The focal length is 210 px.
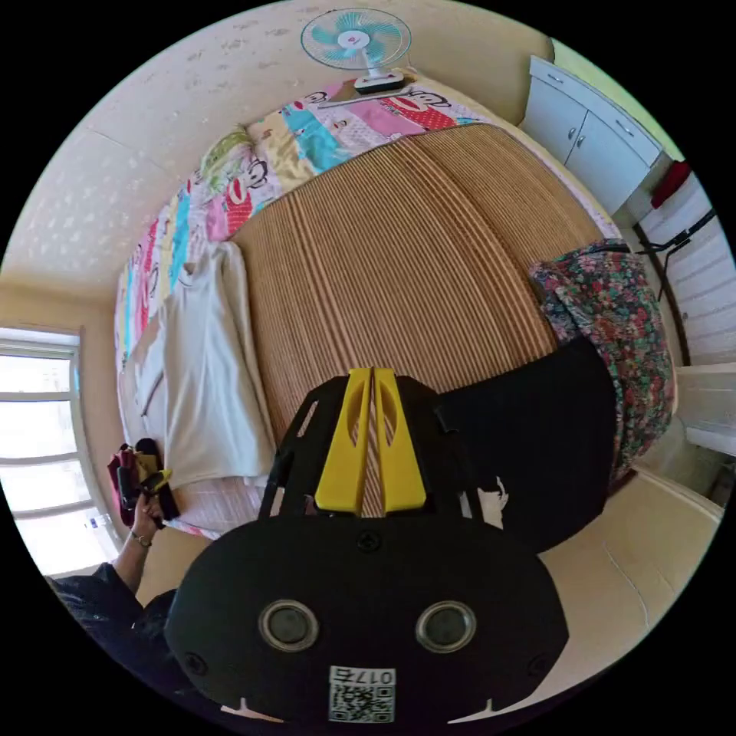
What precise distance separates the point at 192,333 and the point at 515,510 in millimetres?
933

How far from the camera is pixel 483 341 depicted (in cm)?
32.7

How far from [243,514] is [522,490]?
0.654m

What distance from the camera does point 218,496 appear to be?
485 millimetres

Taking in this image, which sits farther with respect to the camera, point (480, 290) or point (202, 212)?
point (202, 212)

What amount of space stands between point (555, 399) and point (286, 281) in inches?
22.86

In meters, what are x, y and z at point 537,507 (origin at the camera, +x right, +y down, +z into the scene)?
(0.321, 0.247, 0.278)

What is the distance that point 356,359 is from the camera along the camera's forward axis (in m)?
0.388

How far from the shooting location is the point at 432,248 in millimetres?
347

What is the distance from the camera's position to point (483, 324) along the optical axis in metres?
0.326

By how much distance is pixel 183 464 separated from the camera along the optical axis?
534mm

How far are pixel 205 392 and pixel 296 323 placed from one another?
13.67 inches

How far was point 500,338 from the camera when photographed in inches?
12.52

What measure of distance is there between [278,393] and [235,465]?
0.766ft

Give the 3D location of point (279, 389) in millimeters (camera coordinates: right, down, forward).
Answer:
(-184, 30, 434)

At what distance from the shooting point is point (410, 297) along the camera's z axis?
0.361 m

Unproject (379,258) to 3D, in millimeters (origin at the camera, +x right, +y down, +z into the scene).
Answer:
(25, -225, 379)

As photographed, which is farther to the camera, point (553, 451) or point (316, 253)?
point (316, 253)

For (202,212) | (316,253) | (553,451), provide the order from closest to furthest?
(553,451), (316,253), (202,212)

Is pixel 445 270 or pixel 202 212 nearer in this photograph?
pixel 445 270

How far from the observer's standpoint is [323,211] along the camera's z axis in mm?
413

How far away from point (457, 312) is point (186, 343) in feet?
2.489

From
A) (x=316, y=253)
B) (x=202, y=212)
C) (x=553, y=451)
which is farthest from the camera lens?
(x=202, y=212)
